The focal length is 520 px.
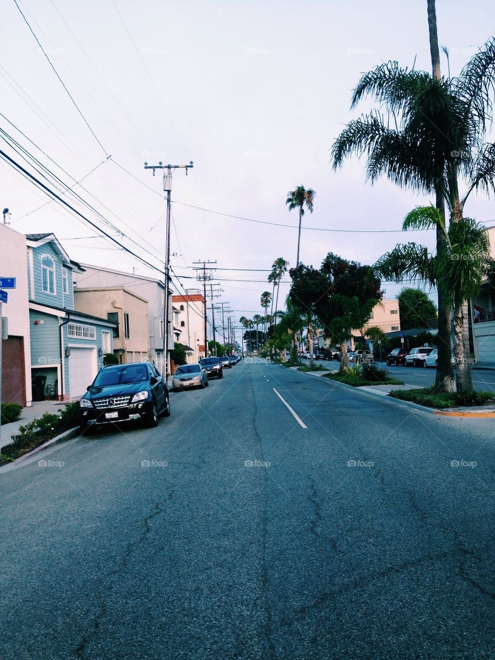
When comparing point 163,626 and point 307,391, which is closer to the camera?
point 163,626

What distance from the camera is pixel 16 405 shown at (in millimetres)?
15859

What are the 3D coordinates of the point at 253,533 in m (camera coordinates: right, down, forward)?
(0.06, 1.94, 4.93)

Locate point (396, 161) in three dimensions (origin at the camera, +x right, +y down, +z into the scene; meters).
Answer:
(4.43, -5.02, 15.44)

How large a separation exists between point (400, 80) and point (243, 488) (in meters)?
12.8

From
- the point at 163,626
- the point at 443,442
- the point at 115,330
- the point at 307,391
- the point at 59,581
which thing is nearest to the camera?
the point at 163,626

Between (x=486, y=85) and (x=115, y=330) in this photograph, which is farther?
(x=115, y=330)

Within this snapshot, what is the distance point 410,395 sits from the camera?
52.1 feet

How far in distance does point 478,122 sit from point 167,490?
12908 millimetres

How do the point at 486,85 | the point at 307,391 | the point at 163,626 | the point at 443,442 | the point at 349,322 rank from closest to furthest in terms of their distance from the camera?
the point at 163,626, the point at 443,442, the point at 486,85, the point at 307,391, the point at 349,322

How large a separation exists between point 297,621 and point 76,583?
5.90 feet

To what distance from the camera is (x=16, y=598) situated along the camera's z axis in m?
3.85

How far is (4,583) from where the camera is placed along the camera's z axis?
4.15 m

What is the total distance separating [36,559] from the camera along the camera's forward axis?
15.2ft

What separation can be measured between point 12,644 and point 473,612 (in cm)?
290

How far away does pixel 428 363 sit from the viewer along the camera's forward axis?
135 feet

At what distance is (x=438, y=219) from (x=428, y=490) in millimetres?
9410

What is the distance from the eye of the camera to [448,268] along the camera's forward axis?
1320 centimetres

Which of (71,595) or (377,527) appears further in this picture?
(377,527)

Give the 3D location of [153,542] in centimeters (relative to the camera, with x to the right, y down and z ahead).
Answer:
(-87, 198, 484)

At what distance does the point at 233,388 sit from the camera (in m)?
26.8

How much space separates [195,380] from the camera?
28625mm

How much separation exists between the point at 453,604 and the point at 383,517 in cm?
182
